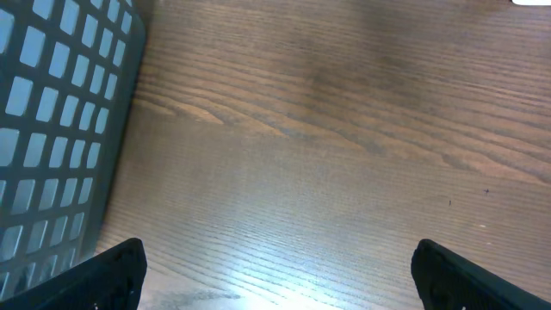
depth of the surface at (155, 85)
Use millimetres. Around 344 mm
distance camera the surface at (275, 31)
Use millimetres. Around 331 mm
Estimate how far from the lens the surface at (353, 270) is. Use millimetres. Around 296 mm
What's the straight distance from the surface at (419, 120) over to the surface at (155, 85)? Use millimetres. Around 311 mm
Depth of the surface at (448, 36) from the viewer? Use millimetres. Around 306 mm
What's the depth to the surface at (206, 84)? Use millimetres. Around 336 mm
